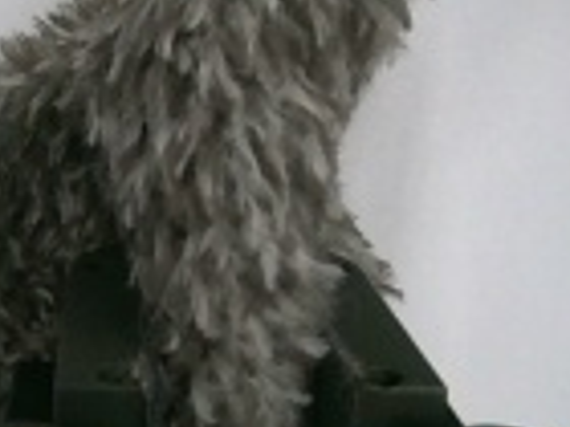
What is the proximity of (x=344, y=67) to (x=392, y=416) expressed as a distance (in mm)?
35

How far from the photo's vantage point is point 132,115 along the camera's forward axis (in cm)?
8.8

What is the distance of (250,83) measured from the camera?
0.287 ft

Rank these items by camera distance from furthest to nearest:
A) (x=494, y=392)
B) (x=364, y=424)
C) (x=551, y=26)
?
(x=551, y=26) → (x=494, y=392) → (x=364, y=424)

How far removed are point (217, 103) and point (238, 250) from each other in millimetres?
14

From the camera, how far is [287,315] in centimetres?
8.5

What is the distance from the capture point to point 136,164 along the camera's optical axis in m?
0.087

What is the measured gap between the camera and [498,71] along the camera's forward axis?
0.239 meters

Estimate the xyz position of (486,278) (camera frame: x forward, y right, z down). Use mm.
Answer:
(211, 44, 15)

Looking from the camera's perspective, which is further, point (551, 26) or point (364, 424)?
point (551, 26)

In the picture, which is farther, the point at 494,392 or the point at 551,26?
the point at 551,26

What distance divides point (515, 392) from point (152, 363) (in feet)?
0.446

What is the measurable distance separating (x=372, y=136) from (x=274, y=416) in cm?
14.1

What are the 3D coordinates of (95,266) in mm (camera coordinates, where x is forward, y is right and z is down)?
(95, -21, 6)

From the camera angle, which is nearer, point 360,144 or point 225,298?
point 225,298

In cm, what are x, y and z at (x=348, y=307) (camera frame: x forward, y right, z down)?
(9.1, 0.6, 0.9)

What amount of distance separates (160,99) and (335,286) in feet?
0.084

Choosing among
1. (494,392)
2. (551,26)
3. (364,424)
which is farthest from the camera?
(551,26)

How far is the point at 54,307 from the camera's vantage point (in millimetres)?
101

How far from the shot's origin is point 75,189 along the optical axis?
10.0cm

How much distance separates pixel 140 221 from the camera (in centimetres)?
8.6

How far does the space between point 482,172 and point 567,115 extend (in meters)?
0.033

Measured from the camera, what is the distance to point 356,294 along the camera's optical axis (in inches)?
3.68
